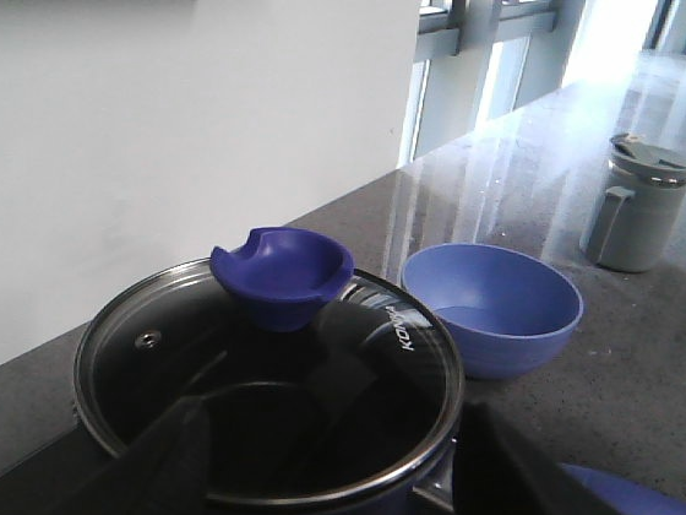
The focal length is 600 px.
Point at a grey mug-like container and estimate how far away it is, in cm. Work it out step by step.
Location: (637, 205)
Endpoints: (612, 268), (655, 148)
Apparent size = √((655 − 612)² + (268 − 148)²) = 127 px
Real size ≈ 13.9 cm
Distance from the camera = focal length × real size ÷ apparent size = 600 × 13.9 ÷ 127 = 65.7 cm
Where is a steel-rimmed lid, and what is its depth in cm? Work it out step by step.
Location: (330, 410)
Endpoints: (76, 371), (461, 399)
Apparent size = √((461 − 76)² + (399 − 371)²) = 386 px
Real size ≈ 15.5 cm
Distance from the camera = focal length × real size ÷ apparent size = 600 × 15.5 ÷ 386 = 24.1 cm
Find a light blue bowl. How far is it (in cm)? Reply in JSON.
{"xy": [510, 309], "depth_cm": 56.2}
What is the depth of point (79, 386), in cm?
23.6
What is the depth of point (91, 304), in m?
0.515
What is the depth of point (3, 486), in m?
0.373
